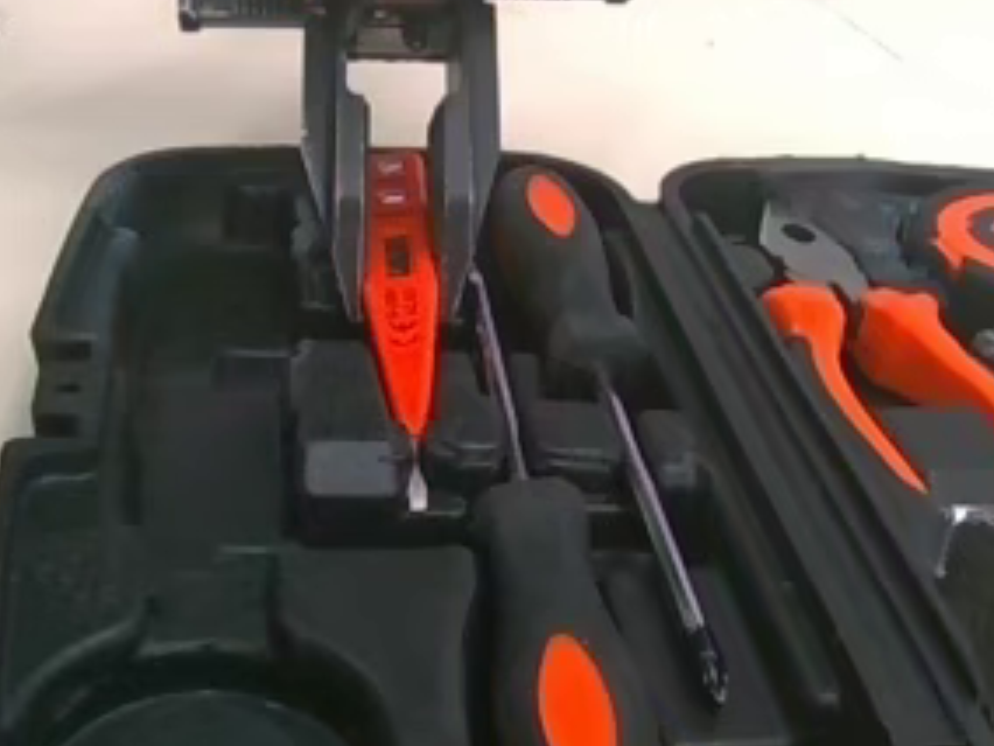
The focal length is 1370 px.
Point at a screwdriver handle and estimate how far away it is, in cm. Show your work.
Location: (575, 730)
Opposite edges: (494, 707), (635, 680)
Apparent size = √((635 - 494)² + (707 - 680)²) = 144 px
True size ≈ 2.4 cm
Depth = focal length · true size / apparent size = 1370 · 2.4 / 144 = 22.8 cm
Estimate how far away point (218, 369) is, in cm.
32.1
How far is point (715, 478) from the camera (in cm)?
28.2
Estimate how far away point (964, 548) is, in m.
0.10
